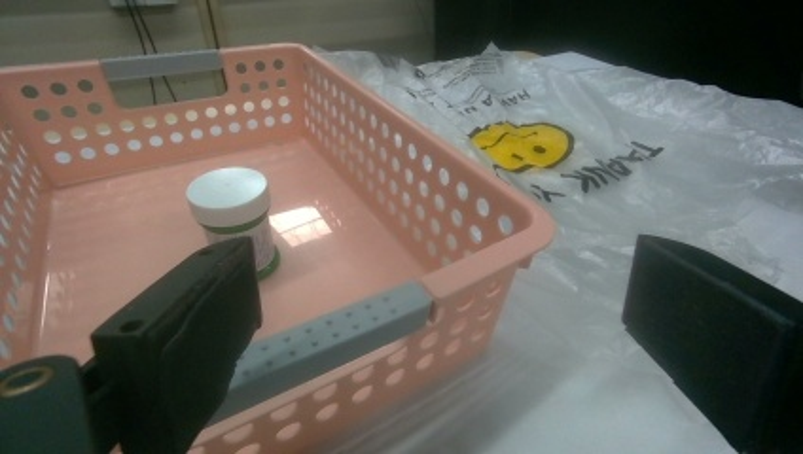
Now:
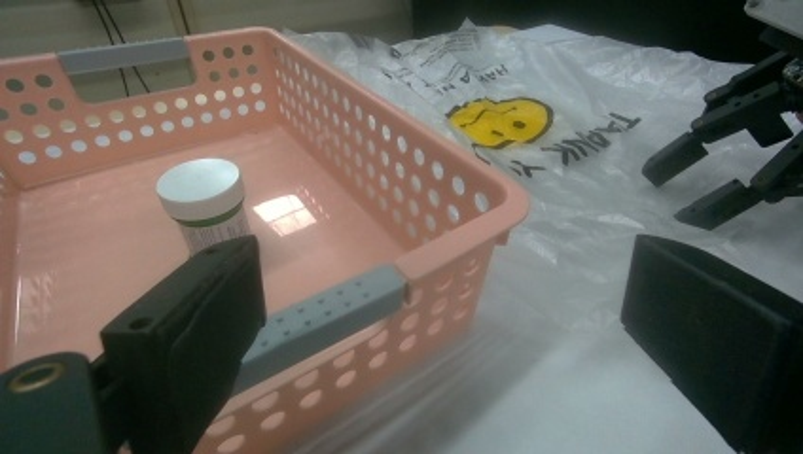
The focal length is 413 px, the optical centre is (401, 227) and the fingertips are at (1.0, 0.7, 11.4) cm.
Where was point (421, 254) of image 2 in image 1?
[445, 274]
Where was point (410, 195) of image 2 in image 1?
[432, 214]
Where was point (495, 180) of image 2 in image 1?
[521, 204]
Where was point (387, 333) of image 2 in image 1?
[406, 351]
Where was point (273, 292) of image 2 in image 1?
[295, 301]
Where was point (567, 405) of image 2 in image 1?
[583, 434]
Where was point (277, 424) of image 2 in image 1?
[292, 435]
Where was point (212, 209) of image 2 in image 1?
[239, 217]
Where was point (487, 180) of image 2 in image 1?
[513, 203]
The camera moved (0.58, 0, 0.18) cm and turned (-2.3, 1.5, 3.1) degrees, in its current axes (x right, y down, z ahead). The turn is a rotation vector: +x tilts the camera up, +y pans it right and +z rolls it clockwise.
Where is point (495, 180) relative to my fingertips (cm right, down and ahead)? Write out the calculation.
Same point in image 1: (521, 204)
Lens distortion: small
Without the rotation = (521, 204) rotated by (2.3, -1.5, -3.1) degrees = (508, 181)
Shift in x = 508 − 495 = 13 px
Pixels from centre = 508 − 401 = 107 px
Depth = (focal length × move right − pixels from centre × move ahead) ÷ shift = (413 × 0.58 − 107 × 0.18) ÷ 13 = (239.54 − 19.26) ÷ 13 = 220.28 ÷ 13 = 16.9 cm
Right of the camera = (x − centre x) × depth ÷ focal length = (495 − 401) × 16.9 ÷ 413 = 3.8 cm
Down from the camera = (y − centre y) × depth ÷ focal length = (180 − 227) × 16.9 ÷ 413 = -1.9 cm
Offset = (right, down, depth) − fingertips = (3.8, -1.9, 16.9) − (1.0, 0.7, 11.4) = (2.8, -2.6, 5.5) cm
Would closing now pinch that exact spot? no
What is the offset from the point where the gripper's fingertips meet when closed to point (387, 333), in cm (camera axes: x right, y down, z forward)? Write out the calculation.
Same point in image 1: (406, 351)
Lens distortion: small
Without the rotation = (406, 351) rotated by (2.3, -1.5, -3.1) degrees = (401, 333)
Shift in x = 401 − 387 = 14 px
Pixels from centre = 401 − 401 = 0 px
Depth = (focal length × move right − pixels from centre × move ahead) ÷ shift = (413 × 0.58 − 0 × 0.18) ÷ 14 = (239.54 − 0) ÷ 14 = 239.54 ÷ 14 = 17.1 cm
Right of the camera = (x − centre x) × depth ÷ focal length = (387 − 401) × 17.1 ÷ 413 = -0.6 cm
Down from the camera = (y − centre y) × depth ÷ focal length = (333 − 227) × 17.1 ÷ 413 = 4.4 cm
Offset = (right, down, depth) − fingertips = (-0.6, 4.4, 17.1) − (1.0, 0.7, 11.4) = (-1.6, 3.7, 5.7) cm
Would closing now pinch that exact spot? no
